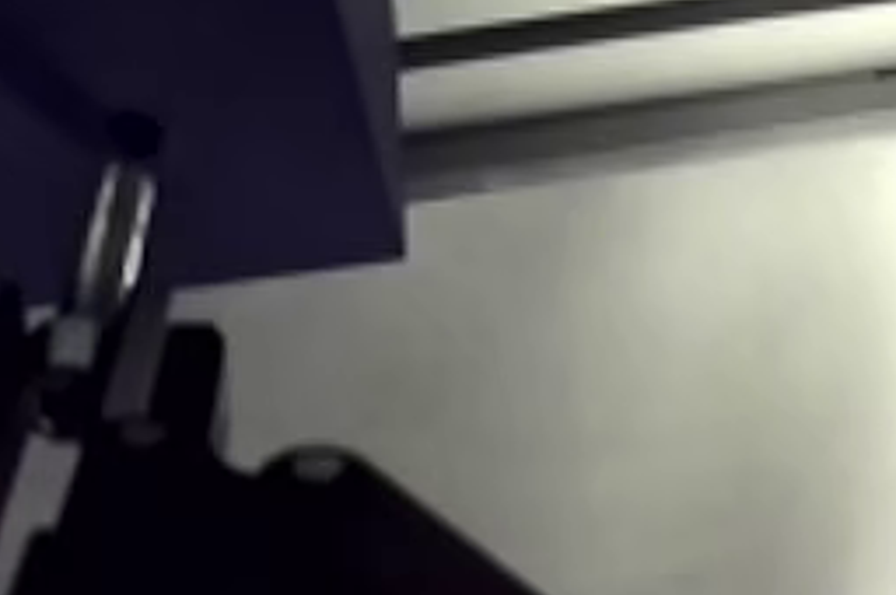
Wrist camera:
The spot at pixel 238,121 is 6.9 centimeters above the work surface.
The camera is 22.9 centimeters above the work surface.
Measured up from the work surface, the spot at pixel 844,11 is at 0.0 centimeters.
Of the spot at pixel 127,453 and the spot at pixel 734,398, the spot at pixel 734,398 is lower.
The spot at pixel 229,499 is 15.6 centimeters above the work surface.
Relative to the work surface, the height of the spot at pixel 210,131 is 6.9 centimeters.
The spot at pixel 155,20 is 6.9 centimeters above the work surface.
